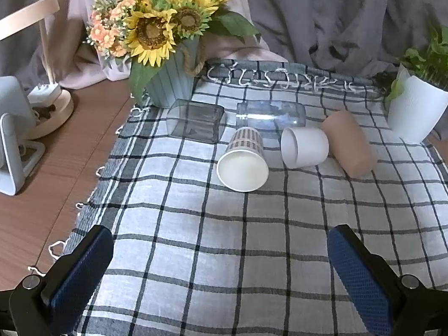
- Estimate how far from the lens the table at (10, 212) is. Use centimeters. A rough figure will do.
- 35 centimeters
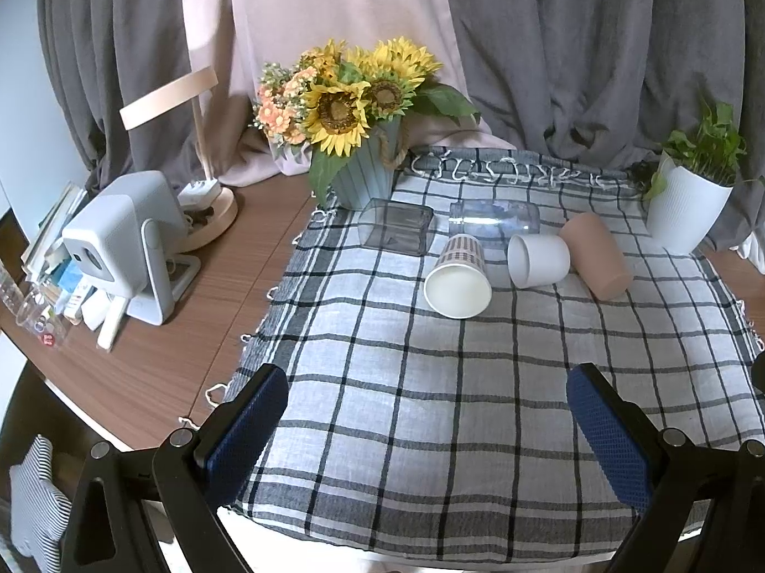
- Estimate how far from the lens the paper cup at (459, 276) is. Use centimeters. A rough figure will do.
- 36 centimeters
